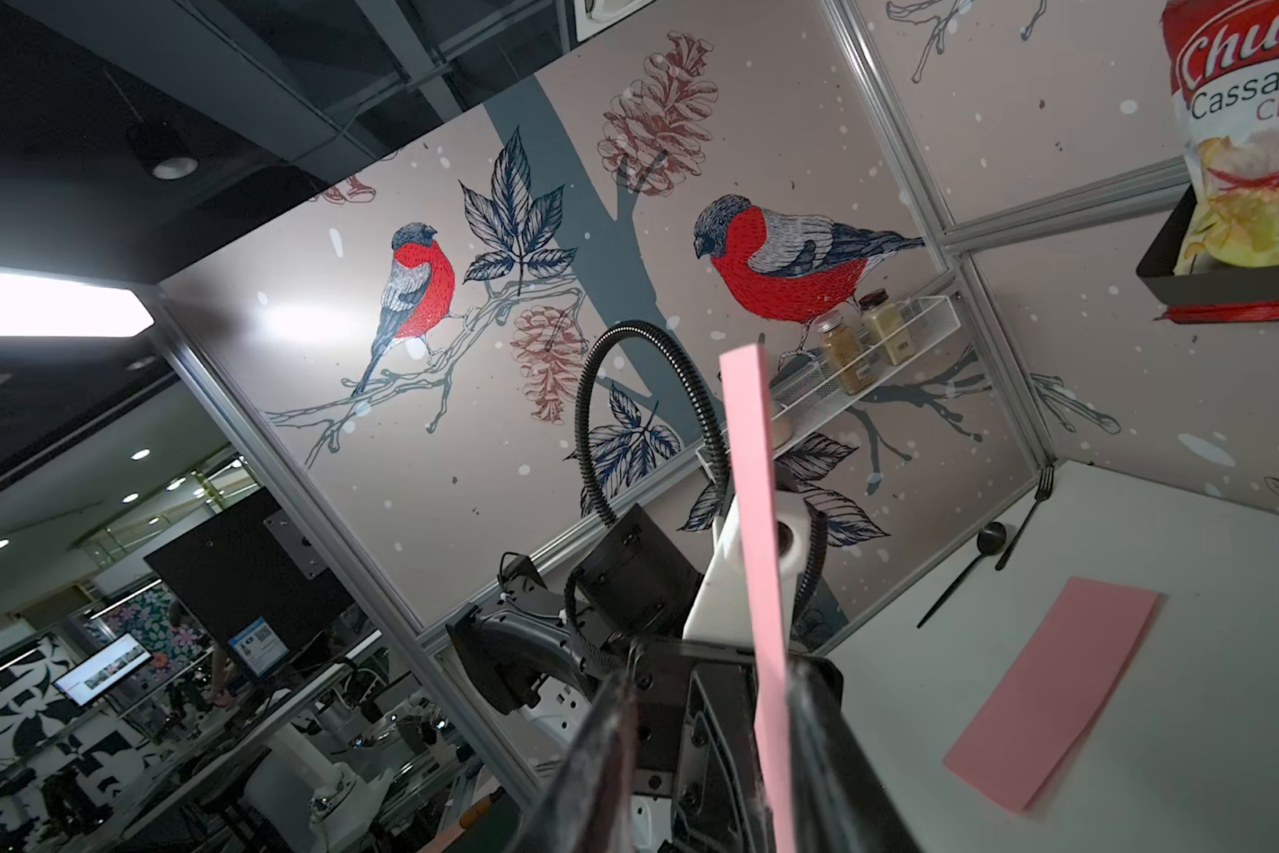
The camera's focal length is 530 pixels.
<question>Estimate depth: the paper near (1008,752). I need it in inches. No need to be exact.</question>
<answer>23 inches.</answer>
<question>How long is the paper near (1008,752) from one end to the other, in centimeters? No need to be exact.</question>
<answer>30 centimeters.</answer>
